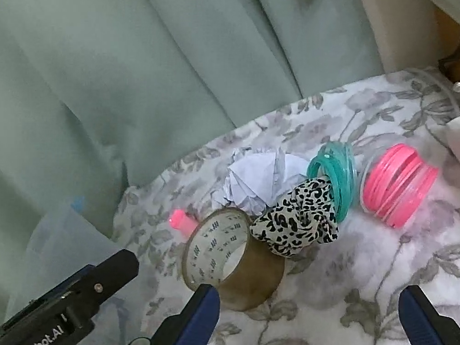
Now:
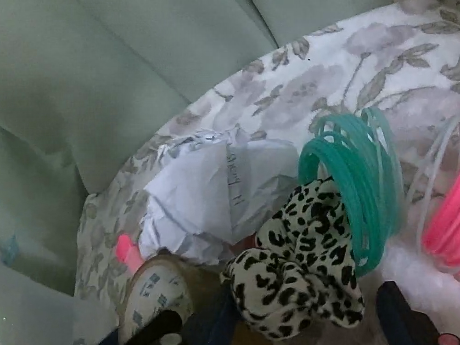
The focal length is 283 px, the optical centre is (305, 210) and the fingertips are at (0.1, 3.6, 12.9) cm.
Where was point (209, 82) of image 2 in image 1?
[251, 115]
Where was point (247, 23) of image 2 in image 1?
[284, 79]
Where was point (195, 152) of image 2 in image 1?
[256, 154]
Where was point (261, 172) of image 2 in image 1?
[290, 171]
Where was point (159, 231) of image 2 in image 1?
[232, 192]
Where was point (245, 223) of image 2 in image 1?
[278, 196]
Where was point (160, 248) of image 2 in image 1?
[230, 202]
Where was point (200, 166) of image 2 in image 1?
[259, 161]
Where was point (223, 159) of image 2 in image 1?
[273, 159]
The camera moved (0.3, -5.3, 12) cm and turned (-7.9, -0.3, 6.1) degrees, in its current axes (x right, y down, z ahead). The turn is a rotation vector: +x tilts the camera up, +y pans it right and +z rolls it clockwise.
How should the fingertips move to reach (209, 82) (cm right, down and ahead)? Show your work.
Match in image 1: (251, 115)
Lens distortion: too large to triangulate
Estimated depth ≈ 25.9 cm
Right of the camera ≈ -10.0 cm
Down from the camera ≈ -13.2 cm
From the fingertips = (right, down, depth) − fingertips = (-10.0, -13.2, 25.9) − (0.1, 3.6, 12.9) = (-10.1, -16.8, 13.0) cm
Between the fingers? no
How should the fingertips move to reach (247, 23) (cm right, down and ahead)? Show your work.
Match in image 1: (284, 79)
Lens distortion: too large to triangulate
Estimated depth ≈ 20.8 cm
Right of the camera ≈ -5.2 cm
Down from the camera ≈ -16.6 cm
From the fingertips = (right, down, depth) − fingertips = (-5.2, -16.6, 20.8) − (0.1, 3.6, 12.9) = (-5.3, -20.2, 7.9) cm
Between the fingers? no
